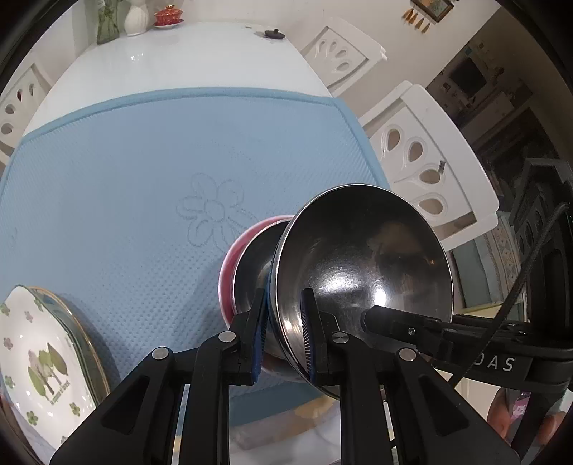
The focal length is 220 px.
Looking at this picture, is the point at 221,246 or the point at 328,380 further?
the point at 221,246

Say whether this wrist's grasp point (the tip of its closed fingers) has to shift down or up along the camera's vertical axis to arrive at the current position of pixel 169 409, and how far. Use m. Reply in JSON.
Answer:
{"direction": "down", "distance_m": 0.020}

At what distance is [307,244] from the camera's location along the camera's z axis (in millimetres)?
135

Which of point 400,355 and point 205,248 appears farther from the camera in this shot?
point 205,248

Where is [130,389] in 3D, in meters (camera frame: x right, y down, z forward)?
(-0.048, 0.047, 0.043)

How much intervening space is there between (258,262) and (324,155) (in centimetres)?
24.7

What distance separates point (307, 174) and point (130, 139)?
0.27 m

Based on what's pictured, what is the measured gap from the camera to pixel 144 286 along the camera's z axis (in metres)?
0.19

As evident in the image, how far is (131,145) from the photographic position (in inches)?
9.09

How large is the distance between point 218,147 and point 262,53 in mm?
419

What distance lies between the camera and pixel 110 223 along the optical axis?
0.20 meters

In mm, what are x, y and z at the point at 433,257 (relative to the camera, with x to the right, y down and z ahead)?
(105, 14, 128)

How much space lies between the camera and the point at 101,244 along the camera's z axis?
0.18m

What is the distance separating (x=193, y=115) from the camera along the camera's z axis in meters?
0.28

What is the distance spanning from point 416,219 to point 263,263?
11.1 cm

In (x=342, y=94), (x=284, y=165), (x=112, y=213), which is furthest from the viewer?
(x=342, y=94)

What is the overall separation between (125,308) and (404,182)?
0.51 metres

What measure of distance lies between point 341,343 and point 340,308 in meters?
0.07

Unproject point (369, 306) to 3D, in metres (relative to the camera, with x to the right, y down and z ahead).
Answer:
(0.062, 0.050, 0.147)

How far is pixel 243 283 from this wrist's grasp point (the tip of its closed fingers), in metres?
0.03

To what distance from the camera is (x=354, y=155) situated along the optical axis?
0.35 metres

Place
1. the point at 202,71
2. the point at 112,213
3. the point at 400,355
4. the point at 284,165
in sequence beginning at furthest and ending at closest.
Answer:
1. the point at 202,71
2. the point at 284,165
3. the point at 112,213
4. the point at 400,355

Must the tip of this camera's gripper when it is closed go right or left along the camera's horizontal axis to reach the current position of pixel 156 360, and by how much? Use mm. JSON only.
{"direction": "left", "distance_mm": 44}

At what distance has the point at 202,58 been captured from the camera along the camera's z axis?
362 mm

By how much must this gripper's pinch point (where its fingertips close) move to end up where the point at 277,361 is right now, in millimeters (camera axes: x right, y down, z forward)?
(-4, 49, 2)

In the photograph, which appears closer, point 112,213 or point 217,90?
point 112,213

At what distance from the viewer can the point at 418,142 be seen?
1.172 ft
